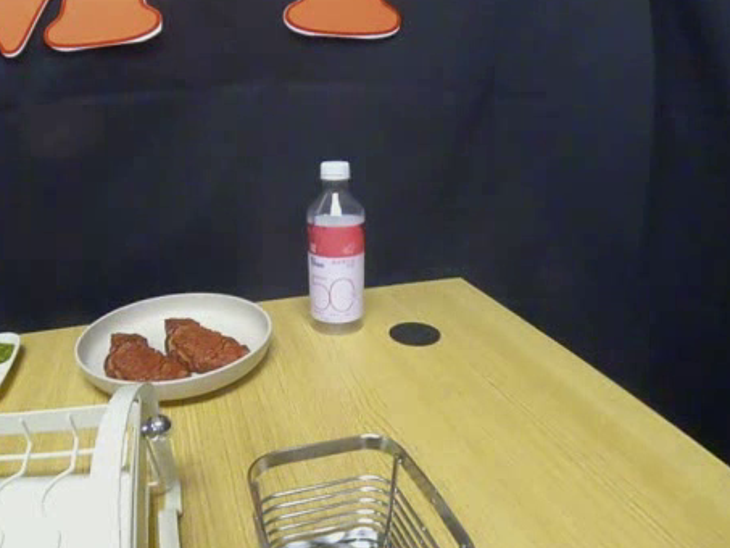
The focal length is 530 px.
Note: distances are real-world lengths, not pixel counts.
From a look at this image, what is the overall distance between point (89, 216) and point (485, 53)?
0.574 meters

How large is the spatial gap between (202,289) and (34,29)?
44.6 centimetres

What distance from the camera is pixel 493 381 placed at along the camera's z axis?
17.16 inches

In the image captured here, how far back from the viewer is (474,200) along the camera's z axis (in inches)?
29.22

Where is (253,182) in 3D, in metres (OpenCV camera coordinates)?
(-0.134, -0.131, 0.631)

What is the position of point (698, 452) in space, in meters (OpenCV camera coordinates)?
(0.256, 0.141, 0.319)

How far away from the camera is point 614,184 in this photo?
74.8 centimetres

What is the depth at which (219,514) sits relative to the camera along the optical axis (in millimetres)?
275

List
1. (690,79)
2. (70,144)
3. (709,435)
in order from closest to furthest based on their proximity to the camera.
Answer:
(70,144) → (690,79) → (709,435)

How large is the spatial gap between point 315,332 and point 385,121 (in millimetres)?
335

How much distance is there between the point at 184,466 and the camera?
321 mm

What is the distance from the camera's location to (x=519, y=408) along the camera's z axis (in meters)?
0.394

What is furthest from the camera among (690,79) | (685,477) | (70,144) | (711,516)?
(690,79)

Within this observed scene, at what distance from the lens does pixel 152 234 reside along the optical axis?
0.607m

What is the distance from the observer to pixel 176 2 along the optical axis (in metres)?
0.523

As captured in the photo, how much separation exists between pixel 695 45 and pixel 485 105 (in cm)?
37.8

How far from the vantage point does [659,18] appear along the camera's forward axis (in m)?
0.652

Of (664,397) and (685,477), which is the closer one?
(685,477)

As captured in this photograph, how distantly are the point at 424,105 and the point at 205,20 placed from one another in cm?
30.6

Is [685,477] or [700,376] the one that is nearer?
[685,477]

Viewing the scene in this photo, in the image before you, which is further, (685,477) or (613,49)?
(613,49)

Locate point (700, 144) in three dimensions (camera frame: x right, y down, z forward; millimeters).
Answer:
(510, -247, 668)

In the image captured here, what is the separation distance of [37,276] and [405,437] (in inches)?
19.85
